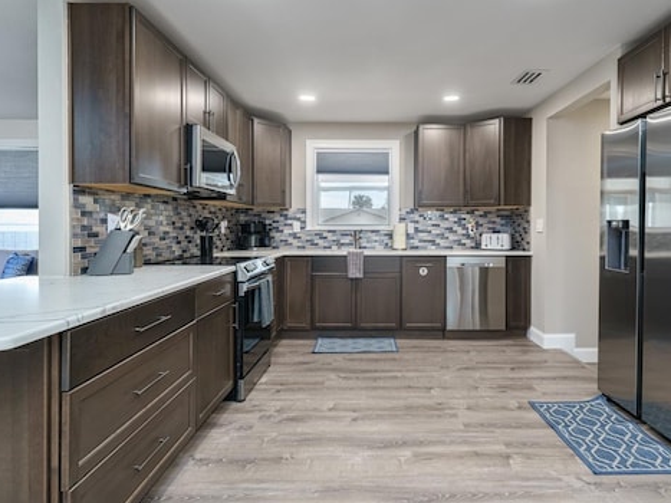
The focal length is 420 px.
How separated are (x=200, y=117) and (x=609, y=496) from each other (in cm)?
318

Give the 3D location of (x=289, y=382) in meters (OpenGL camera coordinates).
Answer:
(-0.32, -0.96, -3.15)

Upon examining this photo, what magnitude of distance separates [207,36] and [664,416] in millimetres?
3391

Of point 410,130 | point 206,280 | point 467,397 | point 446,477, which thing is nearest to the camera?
point 446,477

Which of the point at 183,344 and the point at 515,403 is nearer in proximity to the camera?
the point at 183,344

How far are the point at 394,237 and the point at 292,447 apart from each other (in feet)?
9.49

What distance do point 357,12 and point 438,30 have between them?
53 centimetres

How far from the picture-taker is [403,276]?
4.27 m

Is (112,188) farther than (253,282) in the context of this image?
No

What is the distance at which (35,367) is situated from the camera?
47.1 inches

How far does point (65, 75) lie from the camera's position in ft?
6.96

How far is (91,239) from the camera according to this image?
2.38 m

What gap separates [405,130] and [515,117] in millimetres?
1213

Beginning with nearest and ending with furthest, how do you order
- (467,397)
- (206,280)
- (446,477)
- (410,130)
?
(446,477)
(206,280)
(467,397)
(410,130)

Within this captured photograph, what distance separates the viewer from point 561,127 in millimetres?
3687

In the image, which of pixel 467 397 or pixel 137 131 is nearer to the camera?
pixel 137 131

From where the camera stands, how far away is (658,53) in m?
2.14

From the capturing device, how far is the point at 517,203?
13.5 feet

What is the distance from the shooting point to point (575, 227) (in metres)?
3.71

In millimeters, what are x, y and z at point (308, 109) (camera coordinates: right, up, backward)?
(-264, 1455, -4233)

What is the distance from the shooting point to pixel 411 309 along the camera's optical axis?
168 inches

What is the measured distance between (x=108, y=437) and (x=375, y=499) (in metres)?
1.05

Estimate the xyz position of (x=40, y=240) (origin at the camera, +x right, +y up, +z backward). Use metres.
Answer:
(-1.42, 0.06, -2.17)
